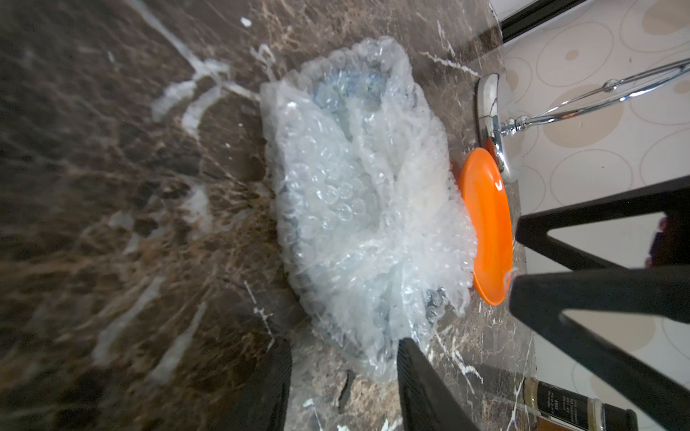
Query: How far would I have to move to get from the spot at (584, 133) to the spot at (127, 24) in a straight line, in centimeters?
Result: Approximately 63 centimeters.
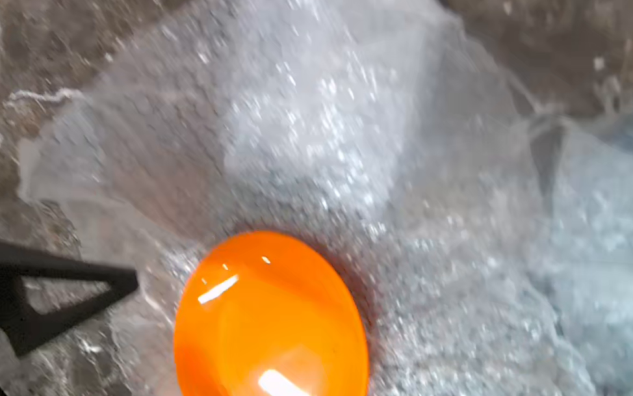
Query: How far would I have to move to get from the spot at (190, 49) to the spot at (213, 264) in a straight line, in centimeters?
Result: Approximately 17 centimeters.
